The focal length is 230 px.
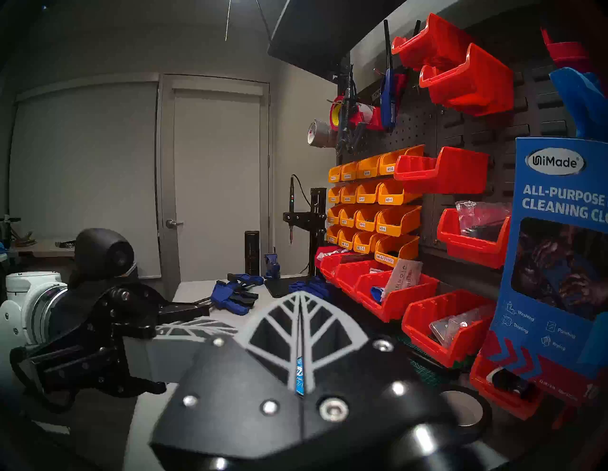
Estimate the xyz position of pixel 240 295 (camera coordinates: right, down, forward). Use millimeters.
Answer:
(-190, 195, 721)

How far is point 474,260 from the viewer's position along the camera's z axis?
0.31 metres

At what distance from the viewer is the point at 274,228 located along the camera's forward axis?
2.44 meters

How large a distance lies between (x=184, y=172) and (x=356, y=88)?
6.141 feet

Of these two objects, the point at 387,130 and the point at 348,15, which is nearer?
the point at 387,130

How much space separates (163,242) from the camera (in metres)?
2.20

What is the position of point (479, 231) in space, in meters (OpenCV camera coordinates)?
(0.270, -0.003, 0.318)

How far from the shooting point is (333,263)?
2.284 feet

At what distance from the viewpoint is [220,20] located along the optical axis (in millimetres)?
1981

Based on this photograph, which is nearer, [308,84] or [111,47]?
[308,84]

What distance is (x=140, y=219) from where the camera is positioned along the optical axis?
83.05 inches

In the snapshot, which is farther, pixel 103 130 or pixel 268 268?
pixel 103 130

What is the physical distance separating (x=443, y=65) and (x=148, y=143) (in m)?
2.48

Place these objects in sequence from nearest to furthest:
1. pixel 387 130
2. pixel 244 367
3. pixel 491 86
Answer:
1. pixel 244 367
2. pixel 491 86
3. pixel 387 130

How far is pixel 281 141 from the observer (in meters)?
2.10

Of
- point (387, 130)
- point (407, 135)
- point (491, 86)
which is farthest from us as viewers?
point (407, 135)

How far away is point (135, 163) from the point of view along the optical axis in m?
2.03

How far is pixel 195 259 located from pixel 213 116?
4.798 feet

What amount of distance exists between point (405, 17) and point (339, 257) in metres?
0.87

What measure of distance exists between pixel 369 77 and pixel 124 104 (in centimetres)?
233.7

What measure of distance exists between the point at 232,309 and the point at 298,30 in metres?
0.93

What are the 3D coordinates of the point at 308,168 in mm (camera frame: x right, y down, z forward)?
(51, -419, 1471)

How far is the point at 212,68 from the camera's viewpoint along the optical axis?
2.12 m
